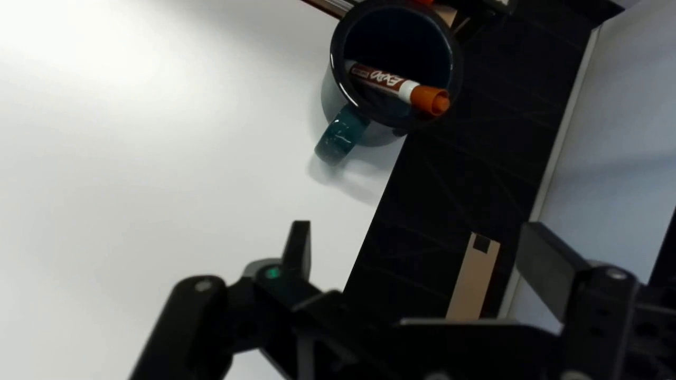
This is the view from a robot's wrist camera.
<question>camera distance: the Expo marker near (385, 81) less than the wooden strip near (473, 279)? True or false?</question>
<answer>true</answer>
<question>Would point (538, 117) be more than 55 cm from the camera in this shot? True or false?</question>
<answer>true</answer>
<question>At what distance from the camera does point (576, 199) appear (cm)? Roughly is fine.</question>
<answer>~109 cm</answer>
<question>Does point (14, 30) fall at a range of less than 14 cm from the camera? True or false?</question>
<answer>false</answer>
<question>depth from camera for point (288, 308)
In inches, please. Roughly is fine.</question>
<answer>~4 in</answer>
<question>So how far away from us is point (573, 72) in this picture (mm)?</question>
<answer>~1332 mm</answer>
